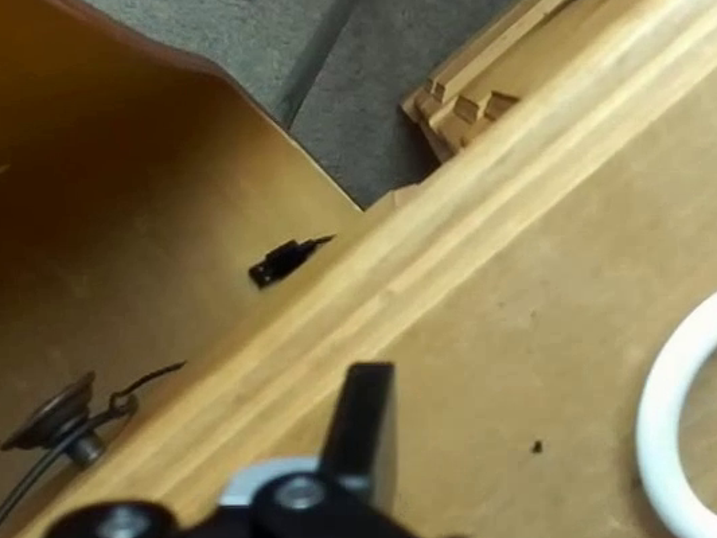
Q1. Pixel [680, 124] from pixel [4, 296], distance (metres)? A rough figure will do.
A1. 0.44 meters

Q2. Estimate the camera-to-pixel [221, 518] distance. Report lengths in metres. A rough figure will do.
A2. 0.12 meters

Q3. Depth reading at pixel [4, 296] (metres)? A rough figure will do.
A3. 0.54 meters

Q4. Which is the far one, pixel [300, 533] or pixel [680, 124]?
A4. pixel [680, 124]

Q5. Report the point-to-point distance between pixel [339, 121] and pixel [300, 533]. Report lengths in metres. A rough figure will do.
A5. 0.82 meters

